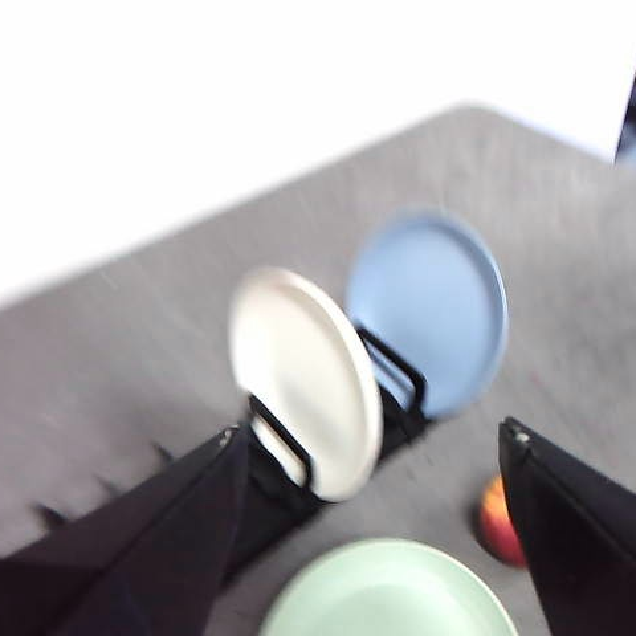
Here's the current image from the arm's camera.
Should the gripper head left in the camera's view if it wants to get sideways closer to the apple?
no
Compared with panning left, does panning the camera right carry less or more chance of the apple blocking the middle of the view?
more
